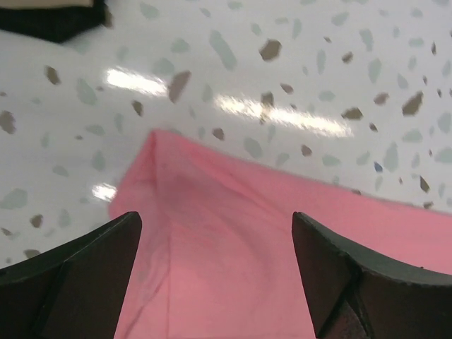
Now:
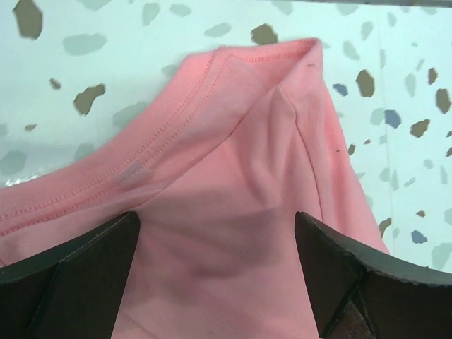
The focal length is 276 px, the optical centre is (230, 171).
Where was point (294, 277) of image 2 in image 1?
out of view
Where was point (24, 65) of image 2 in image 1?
out of view
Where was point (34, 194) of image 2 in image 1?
out of view
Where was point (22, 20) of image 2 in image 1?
out of view
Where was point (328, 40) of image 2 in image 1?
out of view
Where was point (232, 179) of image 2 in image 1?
out of view
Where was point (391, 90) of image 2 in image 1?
out of view
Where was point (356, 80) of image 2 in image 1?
out of view
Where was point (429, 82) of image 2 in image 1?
out of view
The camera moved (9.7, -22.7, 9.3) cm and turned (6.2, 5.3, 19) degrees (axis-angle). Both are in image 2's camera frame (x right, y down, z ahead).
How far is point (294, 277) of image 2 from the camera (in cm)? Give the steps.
Same point in image 1: out of view, so can't triangulate
Estimated depth ≈ 16.6 cm
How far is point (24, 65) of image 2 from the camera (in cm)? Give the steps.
Same point in image 1: out of view, so can't triangulate
Estimated depth ≈ 13.7 cm
